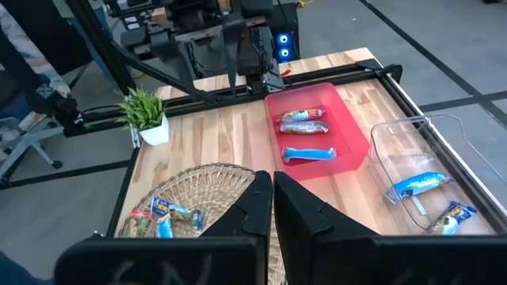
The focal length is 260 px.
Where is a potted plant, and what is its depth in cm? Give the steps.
Location: (145, 118)
Opposite edges: (127, 101), (168, 131)
Apparent size = sqrt((168 - 127)^2 + (131 - 101)^2) = 51 px
Physical size ≈ 13.0 cm
Depth = focal length * physical size / apparent size = 260 * 13.0 / 51 = 66.3 cm
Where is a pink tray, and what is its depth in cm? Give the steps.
Location: (344, 138)
Opposite edges: (277, 140), (355, 121)
Apparent size = sqrt((355 - 277)^2 + (140 - 121)^2) = 80 px
Physical size ≈ 19.3 cm
Depth = focal length * physical size / apparent size = 260 * 19.3 / 80 = 62.7 cm
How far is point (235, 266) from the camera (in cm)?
3.4
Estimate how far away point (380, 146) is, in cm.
60.0
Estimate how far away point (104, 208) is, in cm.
160.9
